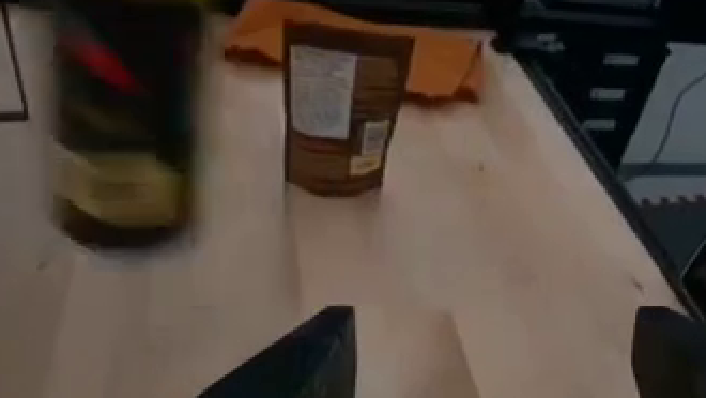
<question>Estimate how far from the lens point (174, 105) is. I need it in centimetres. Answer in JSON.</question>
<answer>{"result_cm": 21.1}</answer>
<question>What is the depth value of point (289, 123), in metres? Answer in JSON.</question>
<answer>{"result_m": 0.472}</answer>
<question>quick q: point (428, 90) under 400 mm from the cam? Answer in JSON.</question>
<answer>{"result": false}</answer>
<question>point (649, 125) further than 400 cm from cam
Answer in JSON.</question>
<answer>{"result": false}</answer>
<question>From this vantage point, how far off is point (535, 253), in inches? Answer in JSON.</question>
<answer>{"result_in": 18.4}</answer>
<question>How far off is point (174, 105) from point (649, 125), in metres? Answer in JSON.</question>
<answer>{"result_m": 2.267}</answer>
